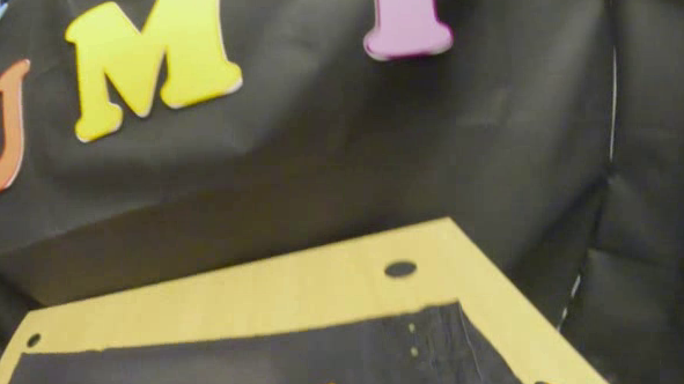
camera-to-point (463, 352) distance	37 cm
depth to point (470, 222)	71 cm
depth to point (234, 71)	54 cm
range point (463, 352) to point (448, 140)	42 cm
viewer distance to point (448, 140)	64 cm
